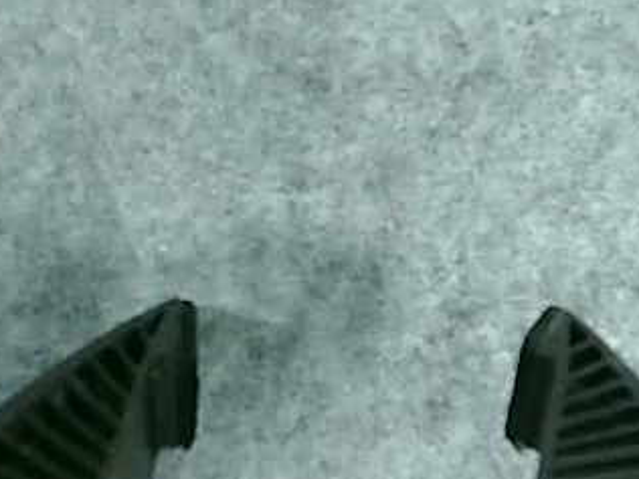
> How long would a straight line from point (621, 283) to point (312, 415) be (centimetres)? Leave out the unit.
5.8
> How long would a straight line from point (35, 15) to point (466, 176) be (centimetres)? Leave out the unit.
7.5
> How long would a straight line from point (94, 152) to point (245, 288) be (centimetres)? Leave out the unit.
3.2
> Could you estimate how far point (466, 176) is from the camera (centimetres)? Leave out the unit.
15.4
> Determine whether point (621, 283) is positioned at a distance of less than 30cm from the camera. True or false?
True.
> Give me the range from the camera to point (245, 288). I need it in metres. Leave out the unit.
0.142
